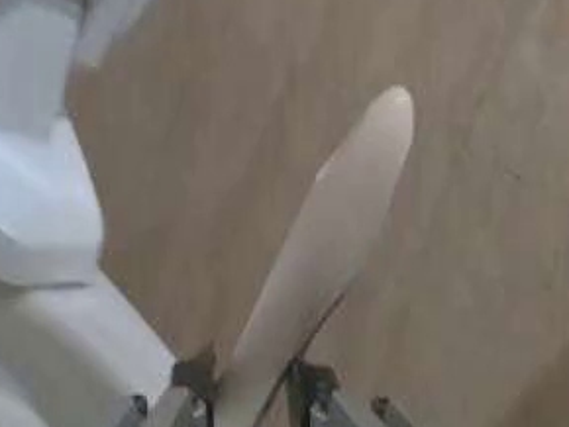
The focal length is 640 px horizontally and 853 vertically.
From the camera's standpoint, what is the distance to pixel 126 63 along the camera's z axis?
814mm

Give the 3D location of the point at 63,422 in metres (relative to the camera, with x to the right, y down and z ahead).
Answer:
(-0.137, 0.096, 0.383)

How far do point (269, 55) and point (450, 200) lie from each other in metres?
0.235

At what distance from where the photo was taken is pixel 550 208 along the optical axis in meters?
0.618

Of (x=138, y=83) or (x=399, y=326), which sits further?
(x=138, y=83)

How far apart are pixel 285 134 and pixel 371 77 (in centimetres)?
10.7

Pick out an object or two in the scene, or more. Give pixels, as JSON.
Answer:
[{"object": "toilet brush", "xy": [316, 245]}]

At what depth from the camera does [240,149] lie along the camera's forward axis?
0.746 metres

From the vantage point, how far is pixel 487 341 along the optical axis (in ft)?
2.104

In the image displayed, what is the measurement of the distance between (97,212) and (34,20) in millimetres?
106

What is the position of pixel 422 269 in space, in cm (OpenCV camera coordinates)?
(13.8, 4.2, 66.6)

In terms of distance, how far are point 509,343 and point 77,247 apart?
1.389ft

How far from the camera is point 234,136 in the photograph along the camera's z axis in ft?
2.459

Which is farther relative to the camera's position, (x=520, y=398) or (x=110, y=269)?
(x=110, y=269)

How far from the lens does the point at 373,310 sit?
0.686 m

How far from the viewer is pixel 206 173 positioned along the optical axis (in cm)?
76.4

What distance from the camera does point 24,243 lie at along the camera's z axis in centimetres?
37.7
